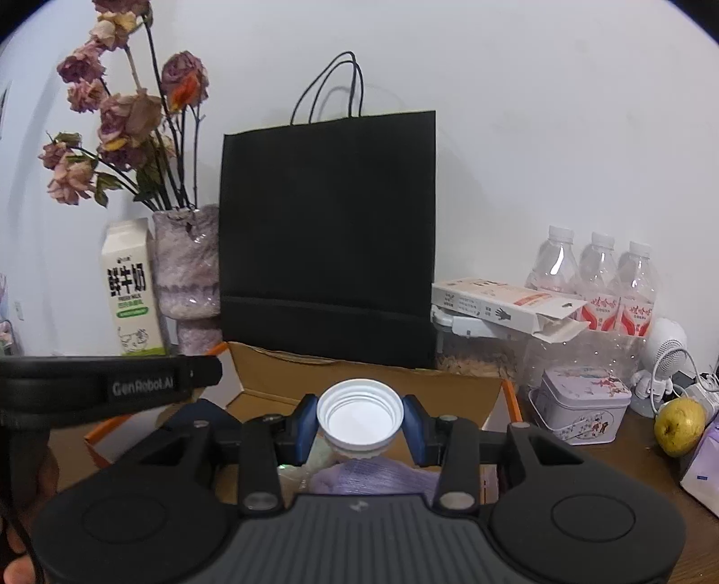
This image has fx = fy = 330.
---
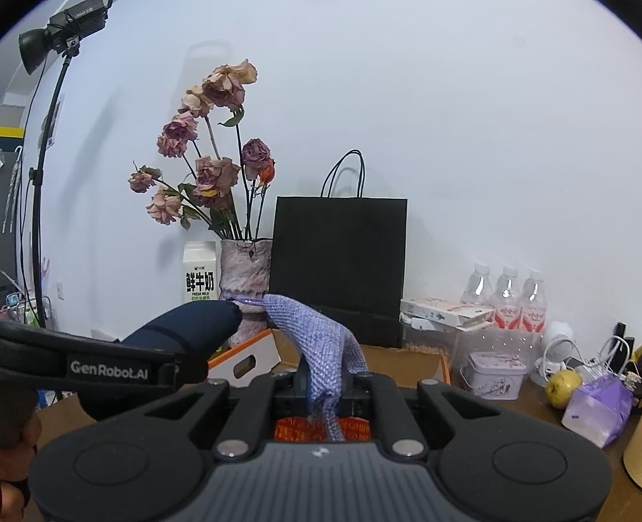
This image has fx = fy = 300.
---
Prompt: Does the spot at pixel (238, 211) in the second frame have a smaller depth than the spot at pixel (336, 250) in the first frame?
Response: No

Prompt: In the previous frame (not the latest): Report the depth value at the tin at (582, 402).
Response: 28.5 cm

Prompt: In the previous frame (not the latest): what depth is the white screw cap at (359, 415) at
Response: 13.4 cm

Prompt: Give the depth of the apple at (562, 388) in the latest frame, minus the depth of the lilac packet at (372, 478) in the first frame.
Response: 15.1 cm

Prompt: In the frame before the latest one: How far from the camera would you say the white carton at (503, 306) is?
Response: 29.0 cm

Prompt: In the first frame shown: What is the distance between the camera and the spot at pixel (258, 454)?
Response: 7.4 cm

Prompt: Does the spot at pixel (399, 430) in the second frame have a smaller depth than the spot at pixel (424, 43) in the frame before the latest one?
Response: Yes

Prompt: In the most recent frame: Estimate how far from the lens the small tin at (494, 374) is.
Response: 43.5 cm

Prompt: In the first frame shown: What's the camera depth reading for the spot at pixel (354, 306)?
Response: 34.5 cm

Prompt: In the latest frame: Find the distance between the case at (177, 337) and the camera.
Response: 17.4 cm

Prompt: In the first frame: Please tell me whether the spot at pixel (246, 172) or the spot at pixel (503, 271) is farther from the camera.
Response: The spot at pixel (503, 271)

